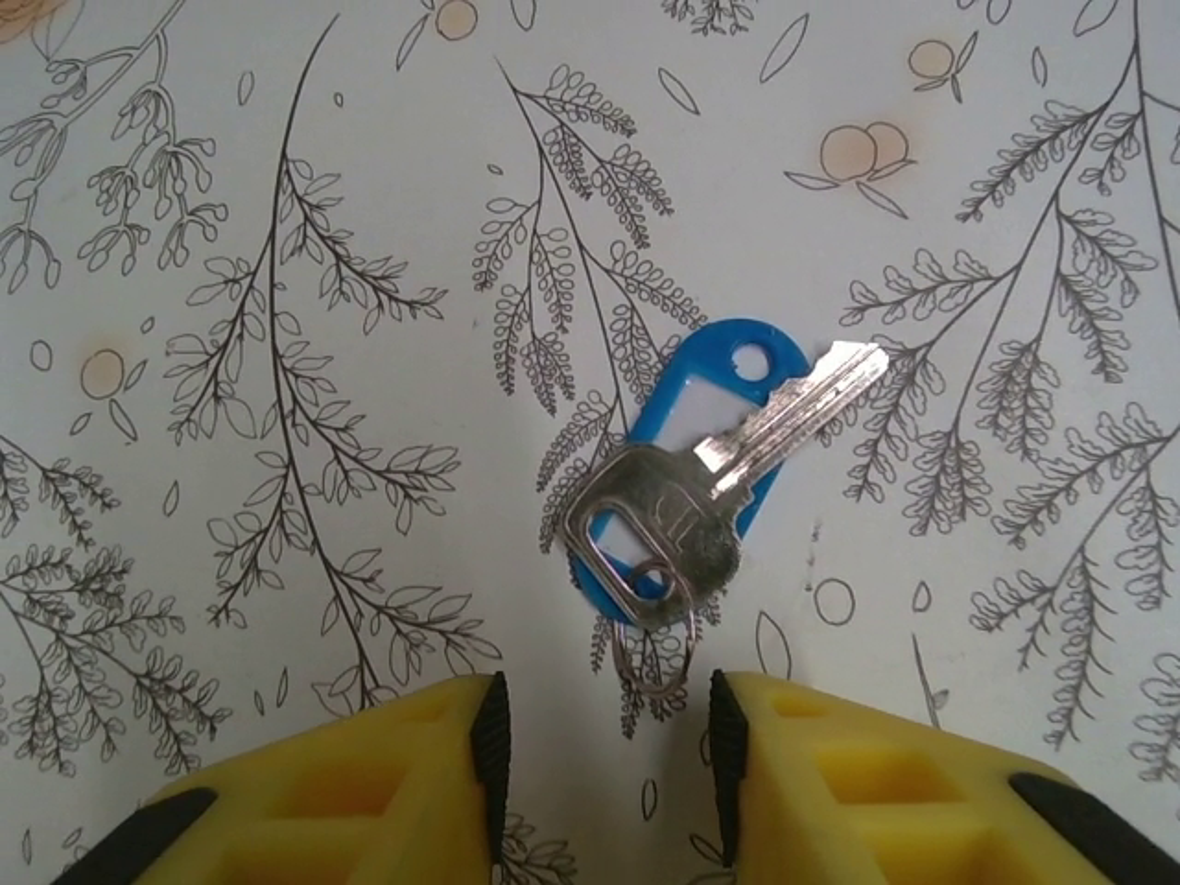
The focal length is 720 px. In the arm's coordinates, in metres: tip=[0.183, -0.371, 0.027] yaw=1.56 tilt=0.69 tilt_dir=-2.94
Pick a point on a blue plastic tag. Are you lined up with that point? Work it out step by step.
Blue plastic tag: pixel (725, 338)
Where the gripper would land if it went straight down: (621, 696)
Gap right in the image ~ 0.017 m
Gap up in the image ~ 0.052 m
Image right, in the arm's axes = (cos(yaw), sin(yaw)) = (cos(1.56), sin(1.56)) = (0.011, 1.000)
Image up, in the arm's axes = (-sin(yaw), cos(yaw)) = (-1.000, 0.011)
Move = gap right * image right + gap up * image up = 0.017 * (0.011, 1.000) + 0.052 * (-1.000, 0.011) = (-0.052, 0.018) m
Goal = tip + move = (0.183, -0.371) + (-0.052, 0.018) = (0.131, -0.353) m
Distance to move = sqrt((-0.052)**2 + 0.018**2) = 0.055 m
Lined up (within 0.02 m)? 0.055 >= 0.02, so no
